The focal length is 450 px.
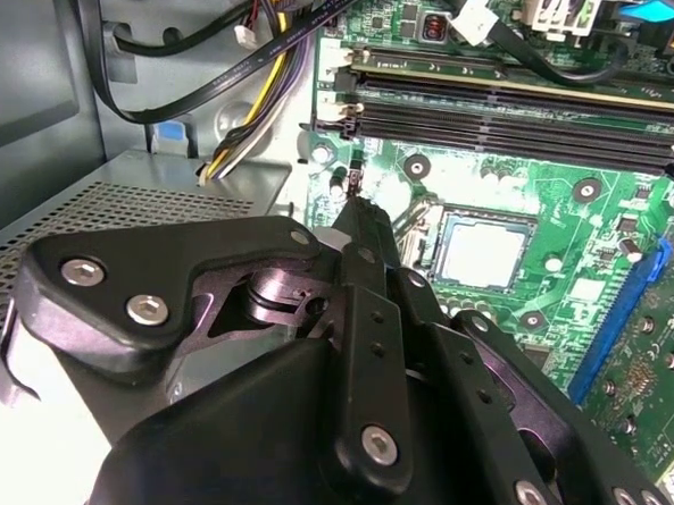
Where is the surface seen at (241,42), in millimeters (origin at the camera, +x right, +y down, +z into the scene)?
(-38, -84, 179)

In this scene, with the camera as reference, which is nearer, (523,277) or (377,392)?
(377,392)

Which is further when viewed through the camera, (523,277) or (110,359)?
(523,277)

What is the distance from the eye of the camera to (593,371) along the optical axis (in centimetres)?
23.7

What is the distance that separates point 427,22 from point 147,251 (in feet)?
0.46

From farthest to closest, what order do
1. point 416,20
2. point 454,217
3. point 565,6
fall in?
point 454,217 > point 416,20 > point 565,6

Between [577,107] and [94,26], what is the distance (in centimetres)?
17.3

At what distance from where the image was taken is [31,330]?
68mm

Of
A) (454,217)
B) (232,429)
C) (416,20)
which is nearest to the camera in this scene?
(232,429)

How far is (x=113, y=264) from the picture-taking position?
75 millimetres

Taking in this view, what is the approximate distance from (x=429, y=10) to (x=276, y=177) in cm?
9.4

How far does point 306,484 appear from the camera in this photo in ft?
0.20

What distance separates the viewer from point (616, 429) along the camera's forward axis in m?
0.21

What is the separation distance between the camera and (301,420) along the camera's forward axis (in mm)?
70

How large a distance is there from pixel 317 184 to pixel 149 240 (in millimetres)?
135

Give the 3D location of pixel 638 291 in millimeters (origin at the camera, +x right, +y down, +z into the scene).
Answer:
(140, 18, 209)

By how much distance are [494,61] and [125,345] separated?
162 millimetres

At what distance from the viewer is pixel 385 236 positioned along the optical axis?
0.492 ft

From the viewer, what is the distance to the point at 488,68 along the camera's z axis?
0.528ft

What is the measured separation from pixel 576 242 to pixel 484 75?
0.10 metres

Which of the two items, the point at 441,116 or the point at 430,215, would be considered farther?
the point at 430,215

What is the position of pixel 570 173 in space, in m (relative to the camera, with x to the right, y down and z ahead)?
(0.101, -0.035, 0.196)

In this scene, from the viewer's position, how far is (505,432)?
76mm
